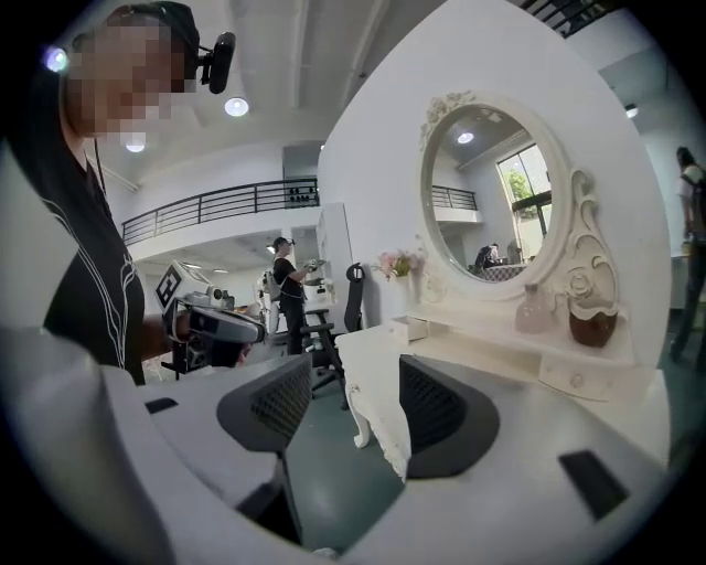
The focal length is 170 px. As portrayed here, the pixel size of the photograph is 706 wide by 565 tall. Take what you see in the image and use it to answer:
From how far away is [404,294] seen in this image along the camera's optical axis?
797mm

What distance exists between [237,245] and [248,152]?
8.351ft

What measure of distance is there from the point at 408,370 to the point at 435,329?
60.9 cm

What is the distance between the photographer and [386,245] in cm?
107.2

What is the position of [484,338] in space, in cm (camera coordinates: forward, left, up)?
(45.6, -43.4, -20.5)

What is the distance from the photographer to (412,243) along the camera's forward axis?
0.761m

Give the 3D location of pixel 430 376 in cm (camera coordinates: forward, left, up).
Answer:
(6.3, -3.3, -4.4)

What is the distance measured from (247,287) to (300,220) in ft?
9.331

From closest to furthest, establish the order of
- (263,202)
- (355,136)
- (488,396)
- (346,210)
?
(488,396), (355,136), (346,210), (263,202)

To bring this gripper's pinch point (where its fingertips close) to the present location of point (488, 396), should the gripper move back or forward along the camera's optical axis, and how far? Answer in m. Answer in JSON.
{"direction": "back", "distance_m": 0.064}

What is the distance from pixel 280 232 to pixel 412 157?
12.440ft

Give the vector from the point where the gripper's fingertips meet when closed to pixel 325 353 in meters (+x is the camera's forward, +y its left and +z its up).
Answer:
(1.179, 0.231, -0.577)

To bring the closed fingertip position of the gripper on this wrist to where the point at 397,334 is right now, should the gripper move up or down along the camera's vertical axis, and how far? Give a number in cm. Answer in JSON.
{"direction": "down", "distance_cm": 16.8}

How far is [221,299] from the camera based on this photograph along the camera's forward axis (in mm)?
235

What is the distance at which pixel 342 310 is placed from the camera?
1.803 m

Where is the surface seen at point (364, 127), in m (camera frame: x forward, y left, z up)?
(1.045, -0.075, 1.175)

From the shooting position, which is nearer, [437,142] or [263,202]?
[437,142]

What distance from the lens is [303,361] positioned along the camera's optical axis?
8.8 centimetres

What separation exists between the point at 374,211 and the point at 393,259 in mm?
602

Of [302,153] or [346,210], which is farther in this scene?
[302,153]

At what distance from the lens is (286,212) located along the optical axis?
3711mm

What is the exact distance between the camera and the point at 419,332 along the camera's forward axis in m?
0.591

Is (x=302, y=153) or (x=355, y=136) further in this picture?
(x=302, y=153)

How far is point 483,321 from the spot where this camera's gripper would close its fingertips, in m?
0.488

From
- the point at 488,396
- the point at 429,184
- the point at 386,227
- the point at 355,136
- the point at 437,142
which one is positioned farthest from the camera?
the point at 355,136

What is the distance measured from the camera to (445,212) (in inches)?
24.52

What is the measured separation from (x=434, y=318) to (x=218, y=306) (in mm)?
589
